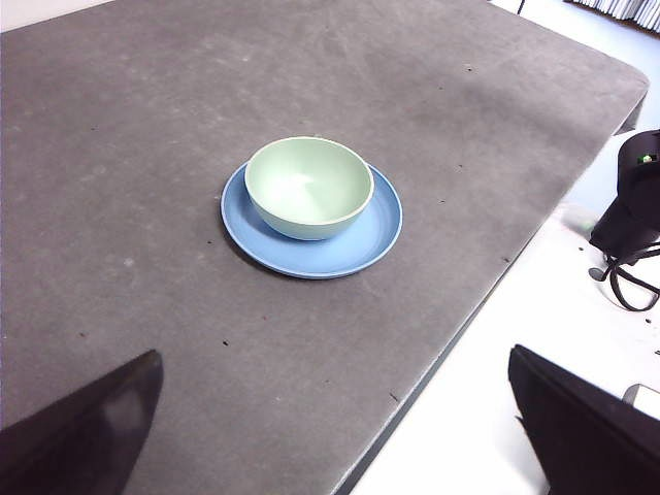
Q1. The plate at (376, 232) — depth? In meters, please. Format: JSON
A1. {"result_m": 0.527}

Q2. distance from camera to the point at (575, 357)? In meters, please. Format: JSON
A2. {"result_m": 0.463}

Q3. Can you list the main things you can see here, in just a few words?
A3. Bowl, plate, table, dark gripper fingers, black device with a cable

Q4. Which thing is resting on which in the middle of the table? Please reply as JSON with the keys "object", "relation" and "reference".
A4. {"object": "bowl", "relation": "on", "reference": "plate"}

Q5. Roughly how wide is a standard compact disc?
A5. A standard compact disc is about 12 centimetres across.

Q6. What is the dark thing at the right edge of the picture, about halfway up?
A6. It is a black device of some kind with a dark cable looping from it.

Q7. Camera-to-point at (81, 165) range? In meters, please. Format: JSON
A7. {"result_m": 0.555}

